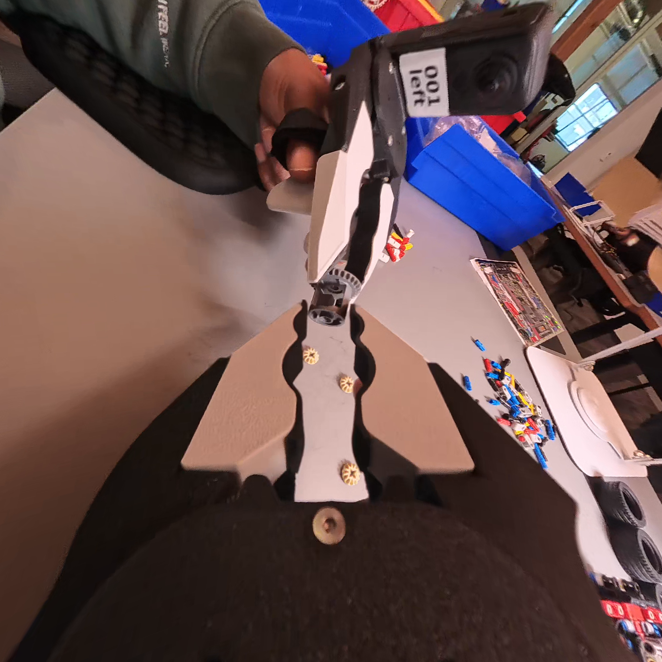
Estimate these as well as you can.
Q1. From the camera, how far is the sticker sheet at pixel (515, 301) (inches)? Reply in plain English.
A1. Along the camera's viewing axis, the sticker sheet at pixel (515, 301) is 18.6 inches out.

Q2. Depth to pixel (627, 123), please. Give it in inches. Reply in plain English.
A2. The range from the camera to pixel (627, 123) is 141.3 inches.

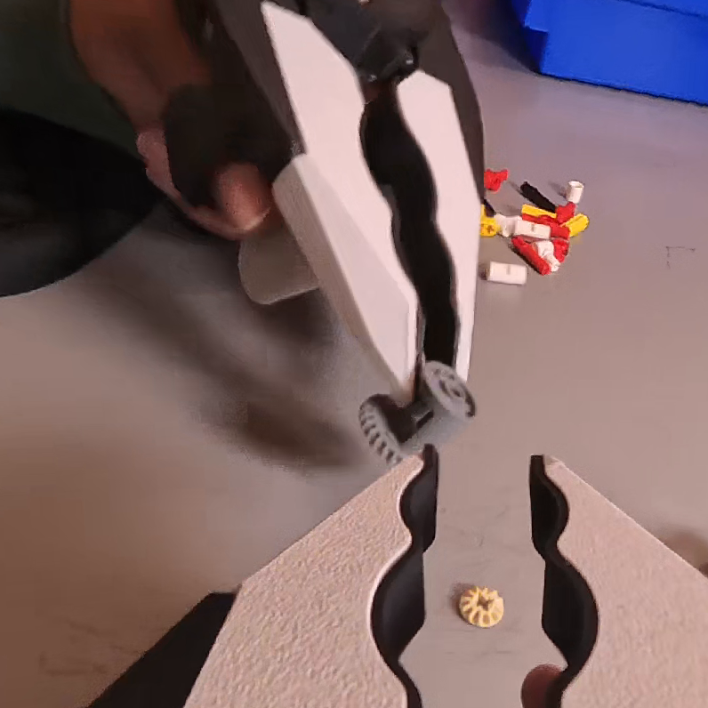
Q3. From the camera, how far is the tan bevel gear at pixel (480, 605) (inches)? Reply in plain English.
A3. Along the camera's viewing axis, the tan bevel gear at pixel (480, 605) is 7.5 inches out.

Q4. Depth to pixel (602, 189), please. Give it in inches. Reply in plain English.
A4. The range from the camera to pixel (602, 189) is 15.8 inches.

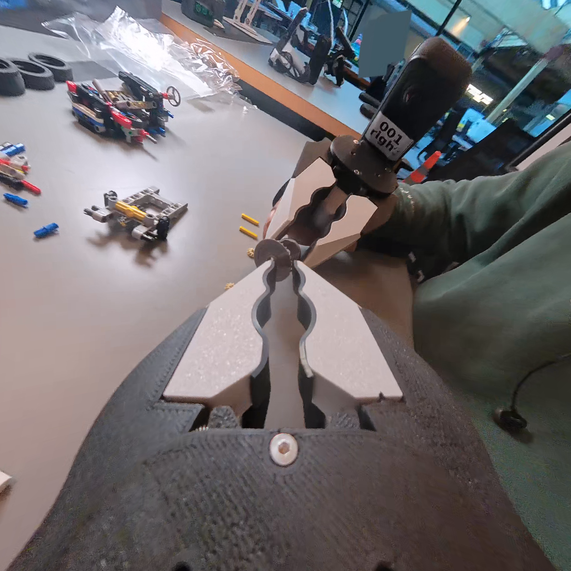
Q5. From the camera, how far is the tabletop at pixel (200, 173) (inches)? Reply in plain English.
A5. Along the camera's viewing axis, the tabletop at pixel (200, 173) is 13.0 inches out.

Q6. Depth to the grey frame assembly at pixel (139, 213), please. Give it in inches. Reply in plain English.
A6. The range from the camera to the grey frame assembly at pixel (139, 213) is 8.3 inches.

